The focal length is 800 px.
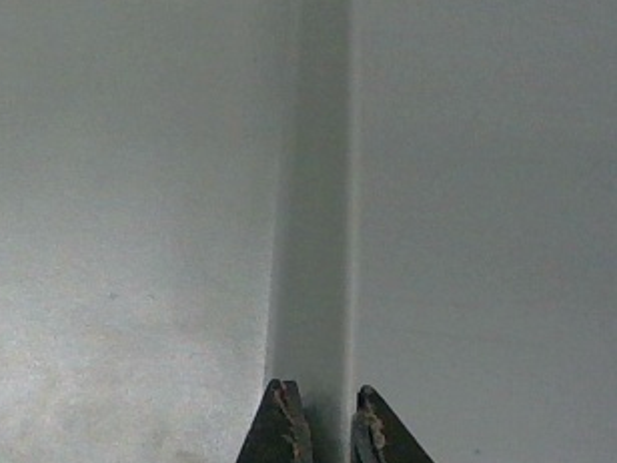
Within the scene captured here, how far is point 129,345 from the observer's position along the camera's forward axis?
0.357 ft

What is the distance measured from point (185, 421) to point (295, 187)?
0.127 ft

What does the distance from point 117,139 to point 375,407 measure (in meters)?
0.06

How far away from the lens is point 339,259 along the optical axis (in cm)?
10.6

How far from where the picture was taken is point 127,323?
4.34 inches

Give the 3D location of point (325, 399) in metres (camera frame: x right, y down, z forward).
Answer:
(0.002, 0.018, 0.085)

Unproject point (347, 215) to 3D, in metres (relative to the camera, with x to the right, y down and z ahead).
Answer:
(0.005, -0.002, 0.108)

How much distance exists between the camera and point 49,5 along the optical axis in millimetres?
132

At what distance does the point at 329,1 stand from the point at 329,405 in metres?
0.07

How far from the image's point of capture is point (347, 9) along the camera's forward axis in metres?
0.13

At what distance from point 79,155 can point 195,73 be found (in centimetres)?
2.4

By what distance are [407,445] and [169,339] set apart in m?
0.04

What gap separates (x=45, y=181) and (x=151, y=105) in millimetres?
21

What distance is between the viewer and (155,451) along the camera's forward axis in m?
0.10

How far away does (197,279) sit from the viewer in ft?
0.37

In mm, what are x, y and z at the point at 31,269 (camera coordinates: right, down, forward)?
(-40, 5, 112)

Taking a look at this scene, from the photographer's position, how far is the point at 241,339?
0.361 ft

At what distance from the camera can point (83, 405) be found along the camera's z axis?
0.10 metres
